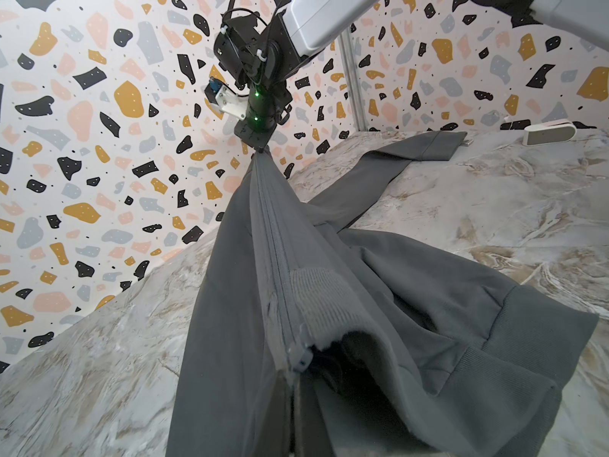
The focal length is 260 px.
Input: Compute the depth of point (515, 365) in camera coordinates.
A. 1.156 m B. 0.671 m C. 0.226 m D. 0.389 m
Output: C. 0.226 m
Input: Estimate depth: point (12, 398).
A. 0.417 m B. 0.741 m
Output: A. 0.417 m
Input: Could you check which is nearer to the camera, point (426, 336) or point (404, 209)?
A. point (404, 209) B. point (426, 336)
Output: B. point (426, 336)
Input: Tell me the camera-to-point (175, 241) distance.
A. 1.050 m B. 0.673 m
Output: B. 0.673 m
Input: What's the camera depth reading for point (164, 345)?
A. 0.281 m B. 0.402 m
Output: B. 0.402 m
